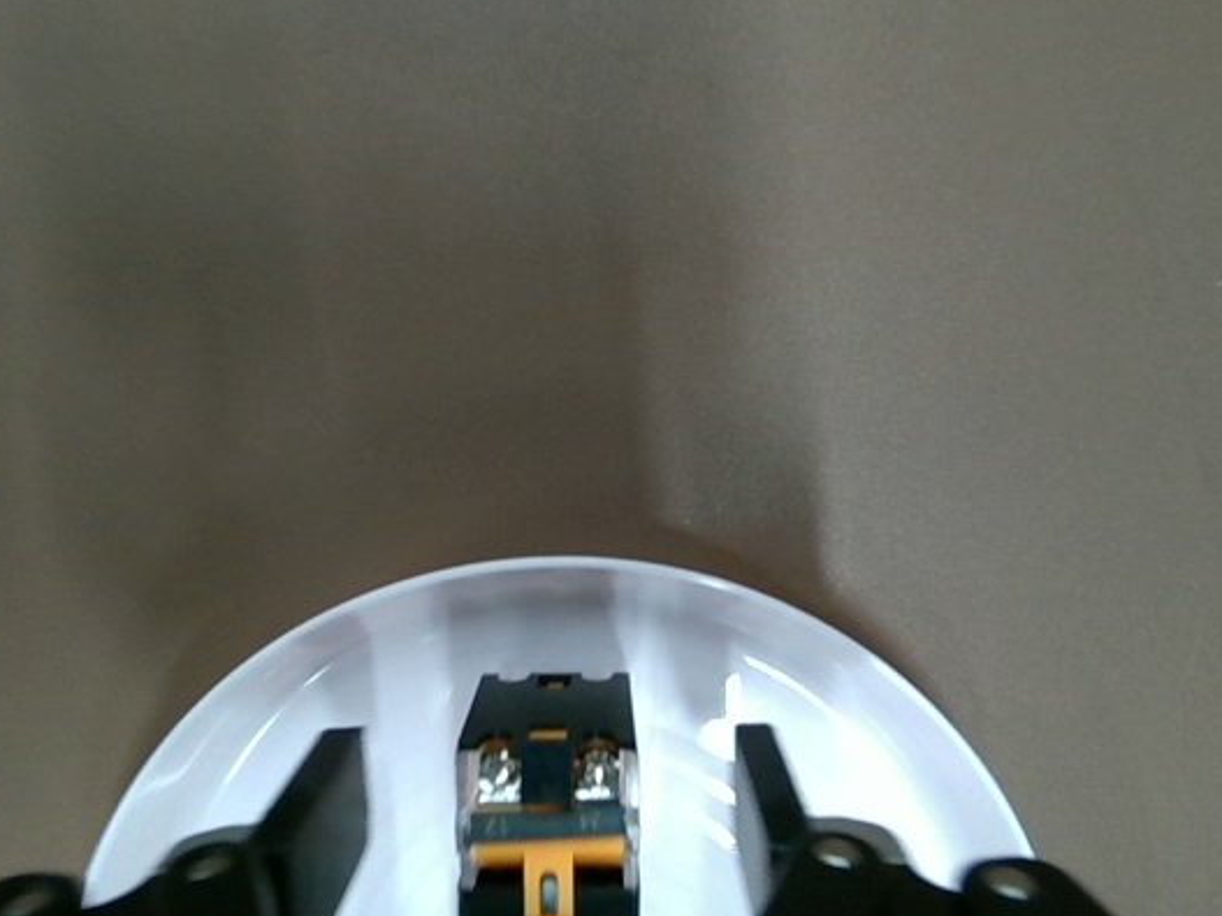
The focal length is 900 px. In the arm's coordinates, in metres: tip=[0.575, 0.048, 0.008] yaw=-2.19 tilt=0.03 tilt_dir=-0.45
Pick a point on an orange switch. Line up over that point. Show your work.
Orange switch: at (548, 826)
Going straight down, the gripper lands at: (547, 761)
Offset right in the image ≈ 0.002 m
Offset up in the image ≈ 0.003 m
Image right, in the arm's axes = (cos(yaw), sin(yaw)) = (cos(-2.19), sin(-2.19)) = (-0.580, -0.814)
Image up, in the arm's axes = (-sin(yaw), cos(yaw)) = (0.814, -0.580)
Move = offset right * image right + offset up * image up = 0.002 * (-0.580, -0.814) + 0.003 * (0.814, -0.580) = (0.001, -0.003) m
New position = tip + move = (0.575, 0.048) + (0.001, -0.003) = (0.576, 0.045) m
Length of the move = sqrt(0.001^2 + (-0.003)^2) = 0.003 m
Lined up to begin with (within 0.02 m)? 0.003 < 0.02, so yes
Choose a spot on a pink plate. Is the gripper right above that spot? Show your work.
Pink plate: at (253, 722)
Going straight down, the gripper lands at: (547, 761)
Offset right in the image ≈ -0.053 m
Offset up in the image ≈ 0.009 m
Image right, in the arm's axes = (cos(yaw), sin(yaw)) = (cos(-2.19), sin(-2.19)) = (-0.580, -0.814)
Image up, in the arm's axes = (-sin(yaw), cos(yaw)) = (0.814, -0.580)
Move = offset right * image right + offset up * image up = -0.053 * (-0.580, -0.814) + 0.009 * (0.814, -0.580) = (0.038, 0.038) m
New position = tip + move = (0.575, 0.048) + (0.038, 0.038) = (0.613, 0.086) m
Length of the move = sqrt(0.038^2 + 0.038^2) = 0.054 m
Lined up (within 0.02 m)? 0.054 >= 0.02, so no
